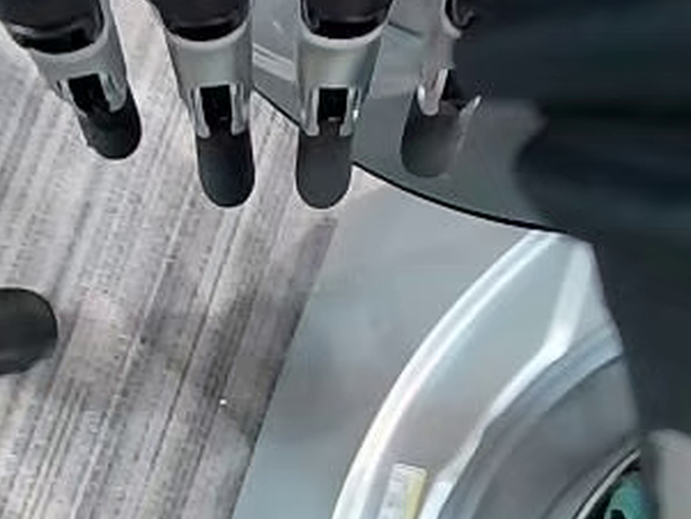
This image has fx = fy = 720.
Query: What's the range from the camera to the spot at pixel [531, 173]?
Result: 7.2 centimetres, roughly.
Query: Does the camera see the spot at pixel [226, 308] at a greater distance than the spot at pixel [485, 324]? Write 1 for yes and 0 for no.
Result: 1
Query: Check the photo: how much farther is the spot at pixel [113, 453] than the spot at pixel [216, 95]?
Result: I'd say 40.8 centimetres.
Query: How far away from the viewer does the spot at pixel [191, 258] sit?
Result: The depth is 60.4 centimetres.
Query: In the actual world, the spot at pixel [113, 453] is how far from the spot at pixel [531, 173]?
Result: Around 54.6 centimetres, point to point.
